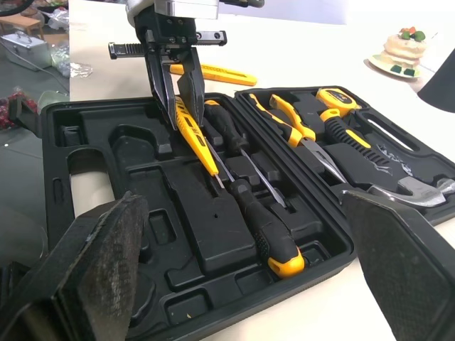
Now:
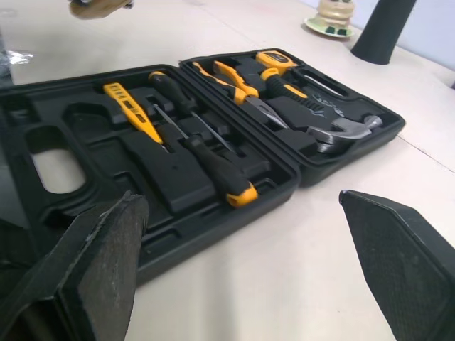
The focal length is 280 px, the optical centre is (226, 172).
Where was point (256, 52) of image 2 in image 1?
[317, 89]
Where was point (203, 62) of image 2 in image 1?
[260, 95]
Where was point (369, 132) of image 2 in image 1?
[442, 200]
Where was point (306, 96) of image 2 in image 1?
[370, 146]
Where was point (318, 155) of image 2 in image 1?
hidden
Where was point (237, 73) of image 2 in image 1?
[294, 110]
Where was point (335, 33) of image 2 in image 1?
[402, 73]
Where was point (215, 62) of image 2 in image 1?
[272, 95]
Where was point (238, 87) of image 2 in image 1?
[294, 126]
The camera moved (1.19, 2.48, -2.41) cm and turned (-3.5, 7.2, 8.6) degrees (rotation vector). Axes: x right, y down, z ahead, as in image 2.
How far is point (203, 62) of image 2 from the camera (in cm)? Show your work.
Match in image 1: (260, 95)
Lens distortion: small
Corrected for the turn = (260, 95) rotated by (3.5, -7.2, -8.6) degrees = (212, 75)
Shift in y = 75 − 62 = 13 px
Pixels from centre = 75 − 172 = -97 px
Depth = (focal length × move down − pixels from centre × move ahead) ÷ shift = (280 × 2.48 − (-97) × (-2.41)) ÷ 13 = (694.4 − 233.77) ÷ 13 = 460.63 ÷ 13 = 35.4 cm
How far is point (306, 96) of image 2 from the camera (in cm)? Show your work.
Match in image 1: (370, 146)
Lens distortion: small
Corrected for the turn = (370, 146) rotated by (3.5, -7.2, -8.6) degrees = (323, 113)
Shift in x = 323 − 306 = 17 px
Pixels from centre = 323 − 226 = 97 px
Depth = (focal length × move right − pixels from centre × move ahead) ÷ shift = (280 × 1.19 − 97 × (-2.41)) ÷ 17 = (333.2 − (-233.77)) ÷ 17 = 566.97 ÷ 17 = 33.4 cm
